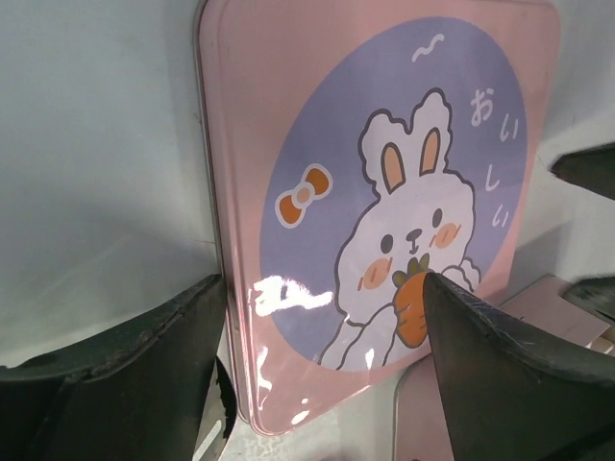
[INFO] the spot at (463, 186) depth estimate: 202 mm
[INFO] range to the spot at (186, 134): 129 mm
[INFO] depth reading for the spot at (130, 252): 132 mm
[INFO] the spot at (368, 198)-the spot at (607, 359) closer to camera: The spot at (607, 359)
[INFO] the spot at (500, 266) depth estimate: 252 mm
